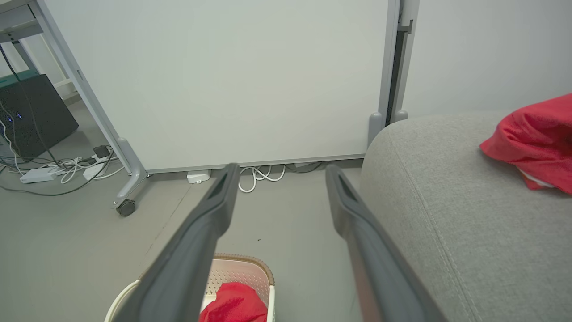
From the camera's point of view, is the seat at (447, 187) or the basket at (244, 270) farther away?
I think the basket.
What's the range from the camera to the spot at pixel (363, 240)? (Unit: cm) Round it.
Approximately 7 centimetres.
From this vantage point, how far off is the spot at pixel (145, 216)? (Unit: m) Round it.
Looks like 0.80 metres.
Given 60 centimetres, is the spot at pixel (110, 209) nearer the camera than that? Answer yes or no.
No
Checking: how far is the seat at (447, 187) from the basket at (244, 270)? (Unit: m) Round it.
Just about 0.40 metres.
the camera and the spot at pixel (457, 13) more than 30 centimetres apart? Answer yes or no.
Yes
